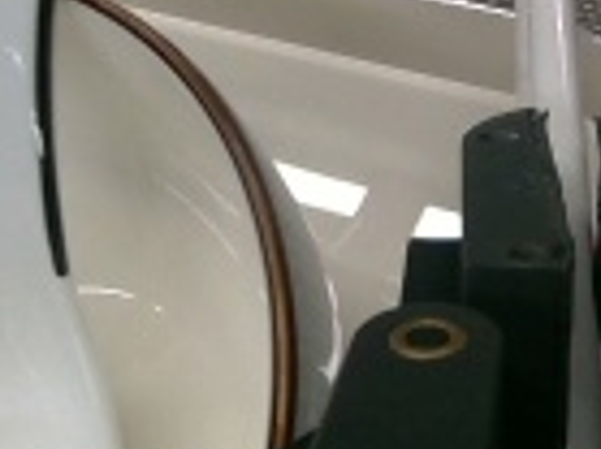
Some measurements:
[request] Find which of the point at [153, 118] and the point at [490, 45] lies farther from the camera.
[reply] the point at [490, 45]
[request] Find which of the white spoon seen at [2, 49] and the point at [348, 269] lies farther from the camera.
[reply] the point at [348, 269]
[request] Find which of the point at [54, 222] and the point at [322, 144] lies farther from the camera.
[reply] the point at [322, 144]
[request] Could you estimate how far the point at [84, 187] is from the camera?
[reply] approx. 13.7 cm
[request] What distance separates the point at [84, 187] from the white spoon seen at [2, 49]?
[reply] approx. 2.5 cm
